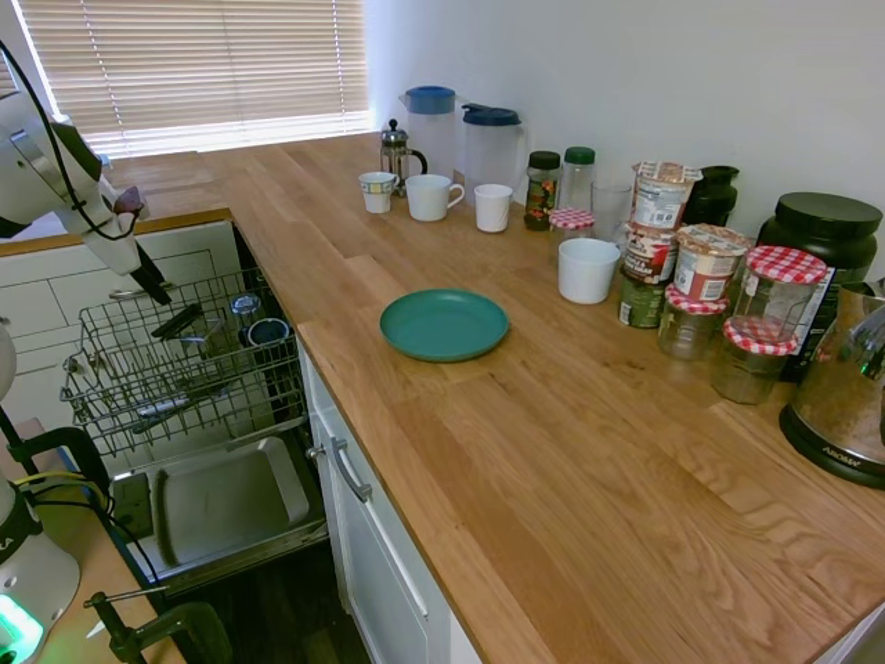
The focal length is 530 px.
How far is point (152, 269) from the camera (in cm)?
97.1
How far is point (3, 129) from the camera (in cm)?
70.7
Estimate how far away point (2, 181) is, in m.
0.66
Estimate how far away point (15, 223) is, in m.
0.69
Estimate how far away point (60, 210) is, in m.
0.79
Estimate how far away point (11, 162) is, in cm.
66.7
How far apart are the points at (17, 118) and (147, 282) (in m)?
0.28
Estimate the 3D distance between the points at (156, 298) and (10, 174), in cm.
29.4
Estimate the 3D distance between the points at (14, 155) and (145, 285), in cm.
27.1
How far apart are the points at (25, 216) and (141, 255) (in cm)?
25.6
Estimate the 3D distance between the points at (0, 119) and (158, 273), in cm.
33.2
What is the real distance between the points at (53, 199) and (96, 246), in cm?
9.8
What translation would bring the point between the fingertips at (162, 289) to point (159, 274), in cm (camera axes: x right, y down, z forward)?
-1.5, -3.0, 2.0
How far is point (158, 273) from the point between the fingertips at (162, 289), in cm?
4.0
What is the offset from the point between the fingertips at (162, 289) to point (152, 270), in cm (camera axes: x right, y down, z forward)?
-2.3, -3.6, 1.0
